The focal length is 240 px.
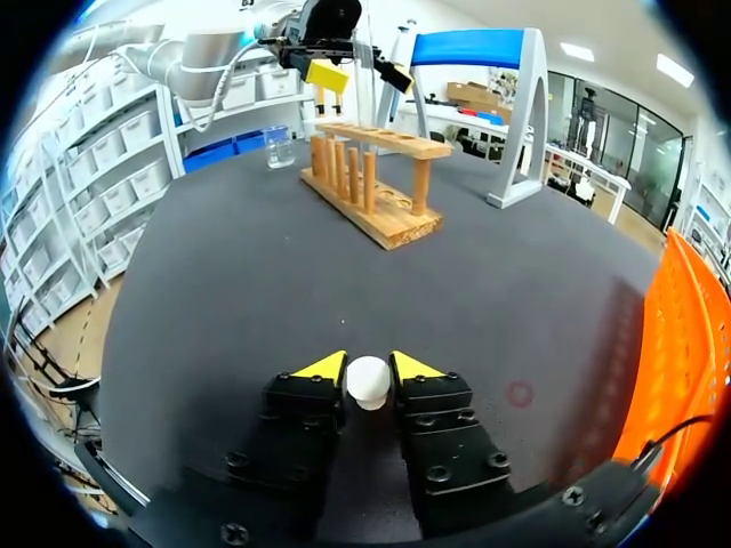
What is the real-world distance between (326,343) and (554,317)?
167mm

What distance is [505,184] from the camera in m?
0.258

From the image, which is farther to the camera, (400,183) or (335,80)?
(400,183)

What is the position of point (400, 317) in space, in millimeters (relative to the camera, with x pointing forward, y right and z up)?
(154, 20, -33)

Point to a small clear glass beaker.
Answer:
(278, 146)

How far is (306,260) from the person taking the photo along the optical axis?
201 mm

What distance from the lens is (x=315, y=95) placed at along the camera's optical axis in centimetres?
145.9

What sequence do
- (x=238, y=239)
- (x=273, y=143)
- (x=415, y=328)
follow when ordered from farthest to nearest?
(x=273, y=143) → (x=238, y=239) → (x=415, y=328)

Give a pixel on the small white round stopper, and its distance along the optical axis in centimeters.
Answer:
(368, 383), 8.9 centimeters

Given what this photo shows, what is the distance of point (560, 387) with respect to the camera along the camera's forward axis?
10.0cm

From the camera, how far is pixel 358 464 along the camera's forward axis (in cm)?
8.5

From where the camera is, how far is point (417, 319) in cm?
15.3

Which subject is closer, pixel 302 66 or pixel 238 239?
pixel 302 66

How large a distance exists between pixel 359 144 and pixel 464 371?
56.4cm

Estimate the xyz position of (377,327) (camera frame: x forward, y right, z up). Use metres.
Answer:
(0.149, 0.005, -0.038)

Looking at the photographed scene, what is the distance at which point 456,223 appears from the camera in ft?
0.800

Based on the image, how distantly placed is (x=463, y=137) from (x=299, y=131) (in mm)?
2197

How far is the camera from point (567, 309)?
145 millimetres

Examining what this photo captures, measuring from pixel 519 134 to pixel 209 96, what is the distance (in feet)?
1.499
